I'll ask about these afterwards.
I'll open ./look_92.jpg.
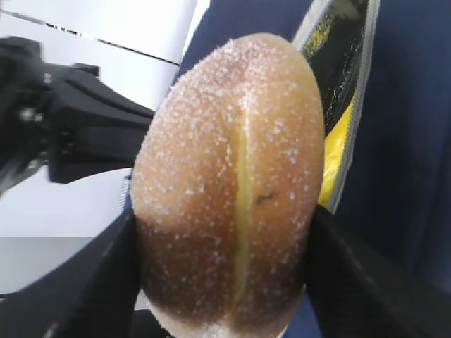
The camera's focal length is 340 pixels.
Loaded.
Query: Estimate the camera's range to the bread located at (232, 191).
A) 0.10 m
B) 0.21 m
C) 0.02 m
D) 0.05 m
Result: A
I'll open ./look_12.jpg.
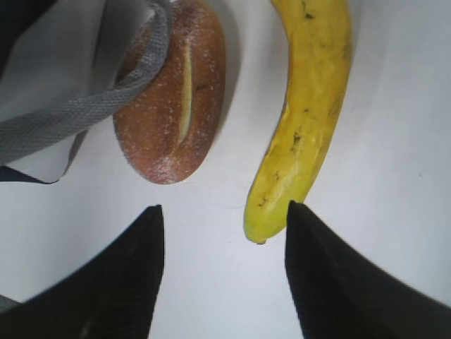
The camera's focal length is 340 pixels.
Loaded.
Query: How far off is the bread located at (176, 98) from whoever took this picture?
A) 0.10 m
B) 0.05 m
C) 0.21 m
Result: C
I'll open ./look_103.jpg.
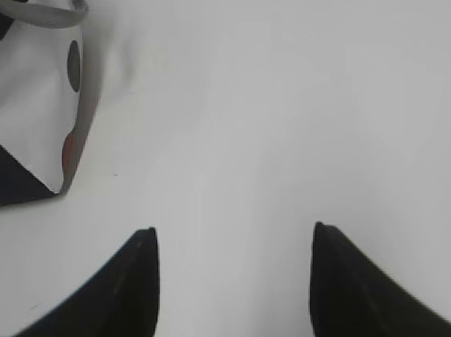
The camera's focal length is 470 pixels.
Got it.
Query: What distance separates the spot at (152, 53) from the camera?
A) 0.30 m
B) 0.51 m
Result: B
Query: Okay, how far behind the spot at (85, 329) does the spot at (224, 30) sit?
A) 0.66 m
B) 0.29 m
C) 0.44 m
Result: C
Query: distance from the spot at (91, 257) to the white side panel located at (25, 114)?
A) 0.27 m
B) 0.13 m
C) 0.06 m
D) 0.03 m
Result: B
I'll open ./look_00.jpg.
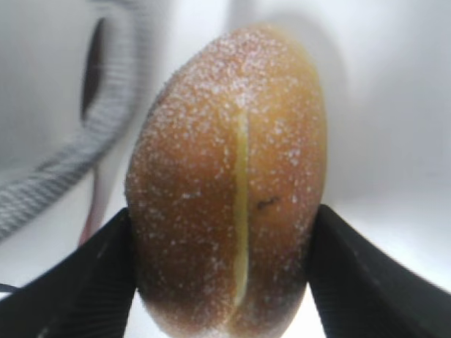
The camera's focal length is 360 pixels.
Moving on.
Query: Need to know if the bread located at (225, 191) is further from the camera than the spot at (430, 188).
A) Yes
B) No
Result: B
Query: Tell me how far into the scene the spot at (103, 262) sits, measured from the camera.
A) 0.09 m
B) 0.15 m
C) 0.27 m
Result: A
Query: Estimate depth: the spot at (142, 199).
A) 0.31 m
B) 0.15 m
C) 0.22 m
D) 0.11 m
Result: D
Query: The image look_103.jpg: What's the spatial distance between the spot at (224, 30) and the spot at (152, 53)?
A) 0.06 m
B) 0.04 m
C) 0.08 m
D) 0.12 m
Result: C
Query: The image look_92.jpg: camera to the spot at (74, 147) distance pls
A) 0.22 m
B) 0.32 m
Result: A
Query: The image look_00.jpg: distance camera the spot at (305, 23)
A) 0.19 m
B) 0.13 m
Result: B
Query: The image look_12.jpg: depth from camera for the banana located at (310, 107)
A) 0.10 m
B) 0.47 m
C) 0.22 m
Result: C
